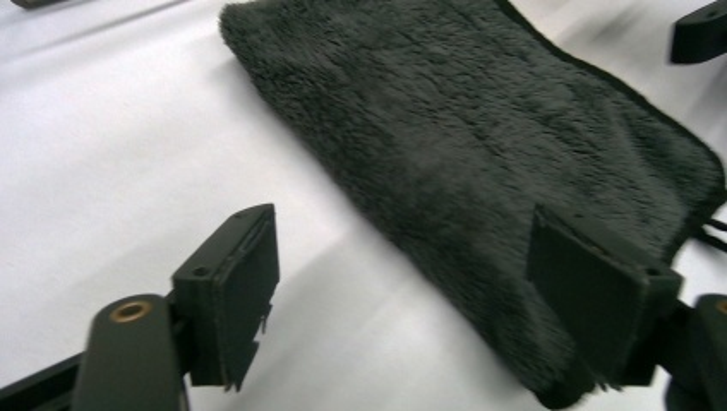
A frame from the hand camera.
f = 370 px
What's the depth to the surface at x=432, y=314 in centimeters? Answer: 13.7
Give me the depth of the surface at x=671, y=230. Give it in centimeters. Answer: 15.5
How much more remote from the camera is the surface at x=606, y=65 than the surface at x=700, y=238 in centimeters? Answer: 5.5
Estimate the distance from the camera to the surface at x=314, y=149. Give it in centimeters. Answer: 14.7
